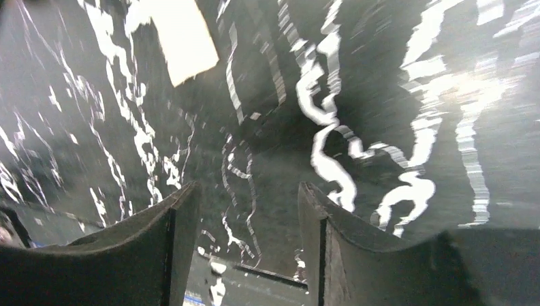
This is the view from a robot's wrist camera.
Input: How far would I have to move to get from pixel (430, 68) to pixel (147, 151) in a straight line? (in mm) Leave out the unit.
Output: 187
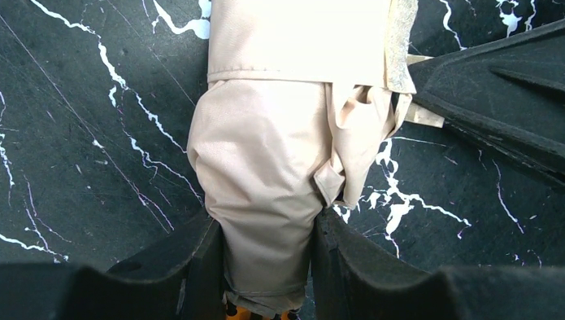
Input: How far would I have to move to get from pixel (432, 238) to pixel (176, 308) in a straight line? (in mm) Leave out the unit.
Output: 163
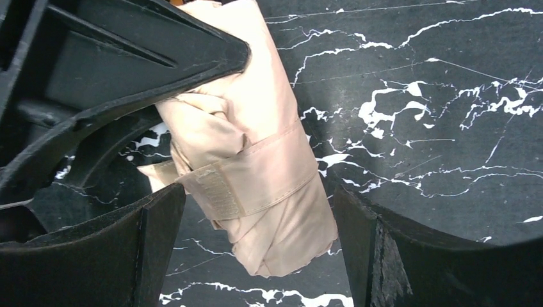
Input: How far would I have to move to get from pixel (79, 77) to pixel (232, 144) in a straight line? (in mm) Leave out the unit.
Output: 70
